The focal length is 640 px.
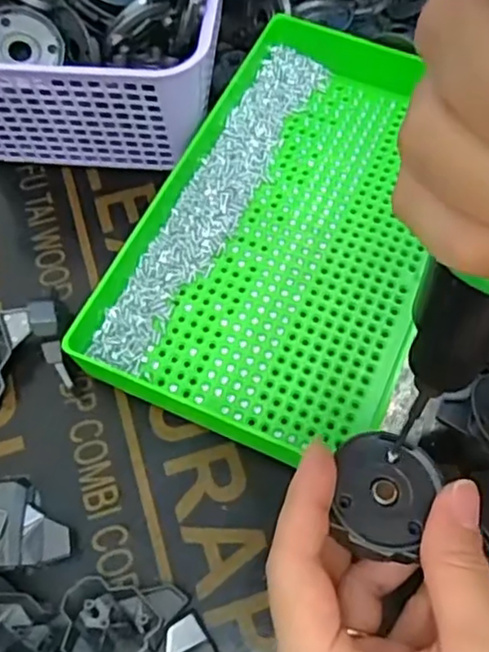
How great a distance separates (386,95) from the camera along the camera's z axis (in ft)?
1.289

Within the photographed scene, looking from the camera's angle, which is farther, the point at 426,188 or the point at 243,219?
the point at 243,219

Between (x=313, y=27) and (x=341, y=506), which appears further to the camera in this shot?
(x=313, y=27)

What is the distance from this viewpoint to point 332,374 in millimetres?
316

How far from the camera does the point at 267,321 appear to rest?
32.9 centimetres

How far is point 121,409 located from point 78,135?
155 millimetres

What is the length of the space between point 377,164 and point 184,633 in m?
0.264

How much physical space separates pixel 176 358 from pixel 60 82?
14.8cm

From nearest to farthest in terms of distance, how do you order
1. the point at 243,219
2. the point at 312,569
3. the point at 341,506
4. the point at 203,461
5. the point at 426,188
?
the point at 426,188, the point at 312,569, the point at 341,506, the point at 203,461, the point at 243,219

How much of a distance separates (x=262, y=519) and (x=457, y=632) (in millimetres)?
127

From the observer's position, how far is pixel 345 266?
342 mm

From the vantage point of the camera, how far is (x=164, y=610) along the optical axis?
271 millimetres

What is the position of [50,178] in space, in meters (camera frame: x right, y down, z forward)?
(-0.115, -0.088, 0.390)

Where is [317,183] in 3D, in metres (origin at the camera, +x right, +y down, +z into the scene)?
(0.042, -0.081, 0.365)

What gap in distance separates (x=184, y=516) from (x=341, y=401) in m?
0.092

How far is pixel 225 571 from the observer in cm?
29.1

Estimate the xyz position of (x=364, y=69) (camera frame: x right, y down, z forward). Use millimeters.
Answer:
(73, -155, 389)

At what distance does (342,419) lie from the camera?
12.05 inches

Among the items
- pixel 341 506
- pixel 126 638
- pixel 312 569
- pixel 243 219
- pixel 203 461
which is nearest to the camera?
pixel 312 569

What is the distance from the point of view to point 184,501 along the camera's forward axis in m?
0.305

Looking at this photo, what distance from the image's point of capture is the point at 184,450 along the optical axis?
12.41 inches

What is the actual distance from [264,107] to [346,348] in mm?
158
